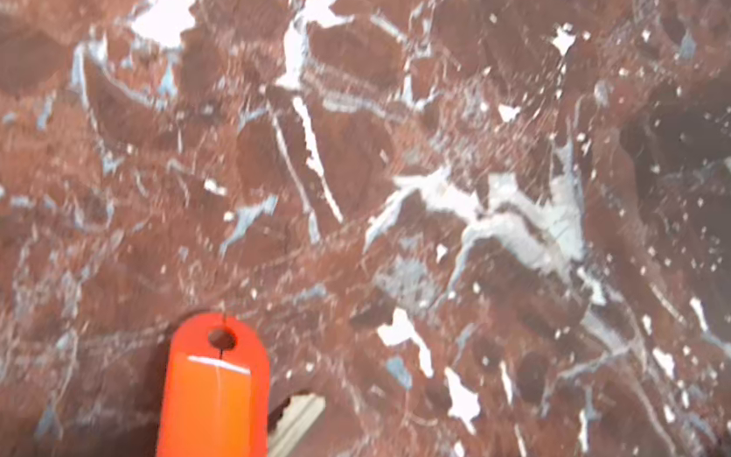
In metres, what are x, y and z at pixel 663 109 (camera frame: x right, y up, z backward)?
(0.110, 0.044, -0.268)

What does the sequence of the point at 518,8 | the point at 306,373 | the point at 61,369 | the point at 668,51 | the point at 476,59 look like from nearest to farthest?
the point at 61,369, the point at 306,373, the point at 476,59, the point at 518,8, the point at 668,51

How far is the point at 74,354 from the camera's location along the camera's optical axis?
0.375 ft

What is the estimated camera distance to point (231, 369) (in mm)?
121

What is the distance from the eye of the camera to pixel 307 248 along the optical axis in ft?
0.510

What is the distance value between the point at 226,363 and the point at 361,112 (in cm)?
8.8

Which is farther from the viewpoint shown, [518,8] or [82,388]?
[518,8]

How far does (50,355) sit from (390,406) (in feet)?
0.275

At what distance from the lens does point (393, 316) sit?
165 mm

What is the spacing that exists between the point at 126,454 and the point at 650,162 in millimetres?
213

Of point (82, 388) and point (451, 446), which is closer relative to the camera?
point (82, 388)

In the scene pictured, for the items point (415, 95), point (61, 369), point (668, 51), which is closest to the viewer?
point (61, 369)

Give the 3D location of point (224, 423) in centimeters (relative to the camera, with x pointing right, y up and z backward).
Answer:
(-2.8, -3.6, -11.5)

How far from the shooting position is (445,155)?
0.636 feet

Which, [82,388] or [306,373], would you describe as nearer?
[82,388]

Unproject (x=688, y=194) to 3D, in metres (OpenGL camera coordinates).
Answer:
(0.114, 0.012, -0.257)

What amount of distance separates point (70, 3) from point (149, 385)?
0.093 metres

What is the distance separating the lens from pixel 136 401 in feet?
0.391

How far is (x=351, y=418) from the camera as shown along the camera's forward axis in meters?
0.148

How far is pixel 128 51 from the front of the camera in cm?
14.3

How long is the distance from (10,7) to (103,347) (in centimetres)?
8.2

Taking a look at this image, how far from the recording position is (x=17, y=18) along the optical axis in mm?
128

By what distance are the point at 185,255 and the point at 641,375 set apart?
0.485 feet
